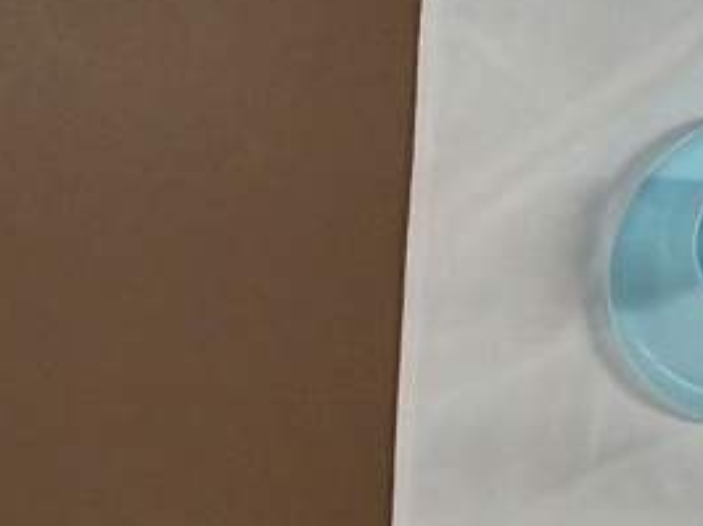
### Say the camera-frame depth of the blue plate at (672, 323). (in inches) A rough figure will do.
24 in

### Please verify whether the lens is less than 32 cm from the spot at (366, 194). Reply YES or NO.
NO

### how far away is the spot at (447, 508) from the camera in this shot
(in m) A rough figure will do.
0.62 m

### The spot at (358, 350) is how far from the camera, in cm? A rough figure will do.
61 cm

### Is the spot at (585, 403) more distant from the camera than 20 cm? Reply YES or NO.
YES

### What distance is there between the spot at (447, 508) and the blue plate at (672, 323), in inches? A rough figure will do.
7 in

